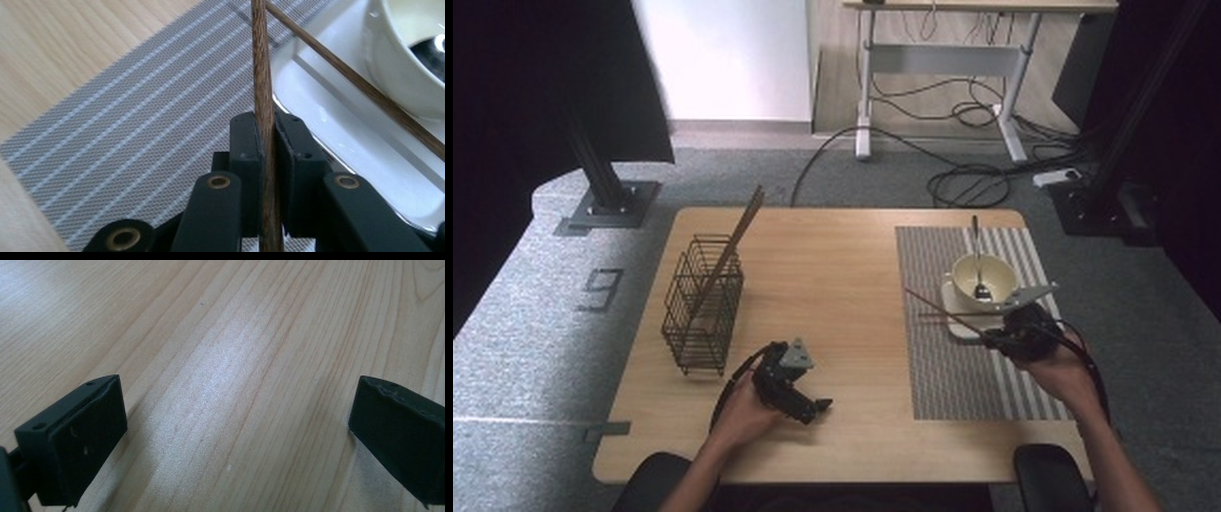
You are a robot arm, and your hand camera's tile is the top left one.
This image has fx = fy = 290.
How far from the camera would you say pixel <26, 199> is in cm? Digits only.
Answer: 17.8
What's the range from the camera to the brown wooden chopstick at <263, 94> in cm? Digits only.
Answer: 11.7
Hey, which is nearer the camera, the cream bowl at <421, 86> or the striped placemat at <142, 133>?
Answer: cream bowl
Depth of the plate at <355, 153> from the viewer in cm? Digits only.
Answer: 18.5
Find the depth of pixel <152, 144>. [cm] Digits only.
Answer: 18.8
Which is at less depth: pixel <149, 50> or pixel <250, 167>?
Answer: pixel <250, 167>
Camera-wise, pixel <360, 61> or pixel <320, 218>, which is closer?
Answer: pixel <320, 218>
